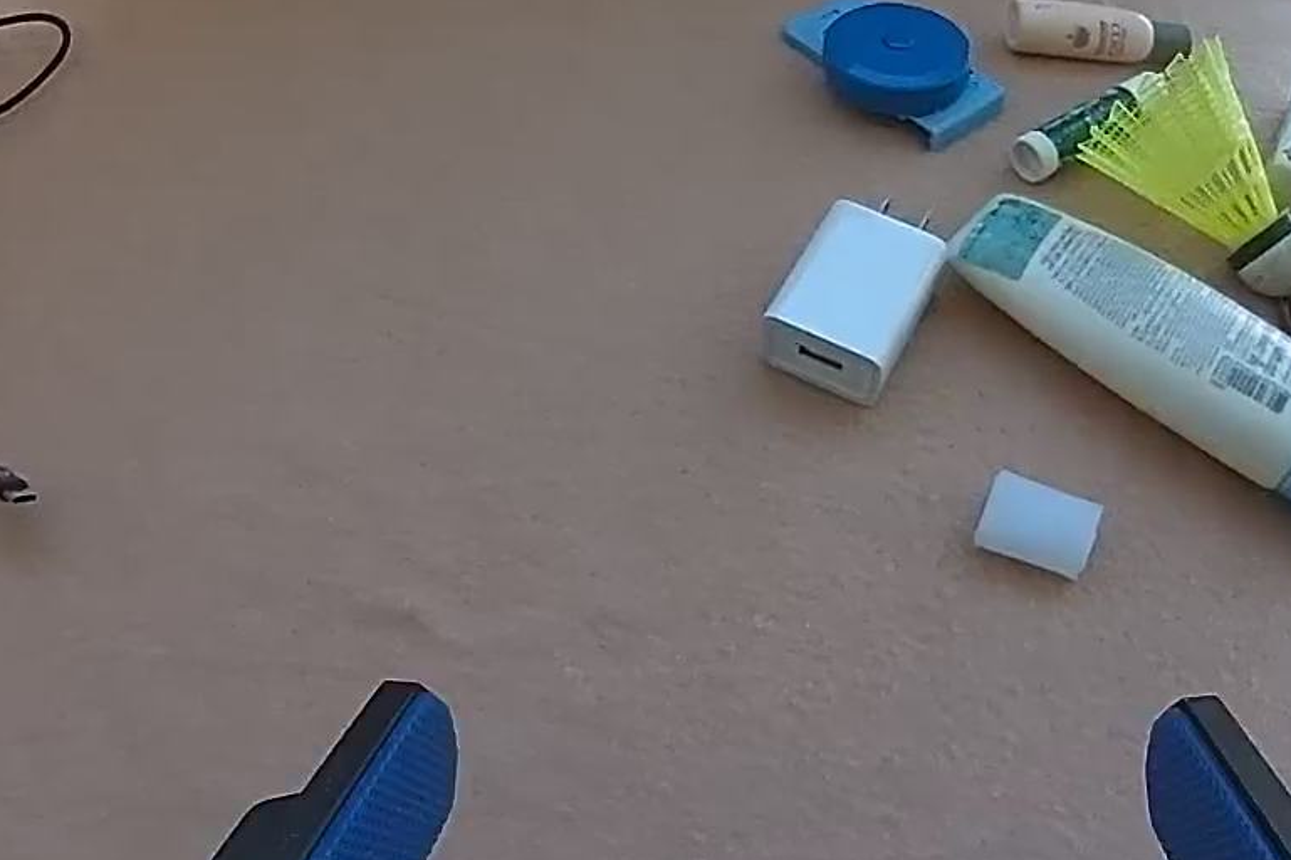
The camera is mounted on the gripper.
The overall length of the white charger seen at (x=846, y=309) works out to 52 millimetres.
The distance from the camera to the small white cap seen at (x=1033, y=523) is 251 millimetres.
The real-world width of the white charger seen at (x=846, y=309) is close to 36 millimetres.
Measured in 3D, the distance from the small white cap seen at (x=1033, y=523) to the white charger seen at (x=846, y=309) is 72 millimetres.
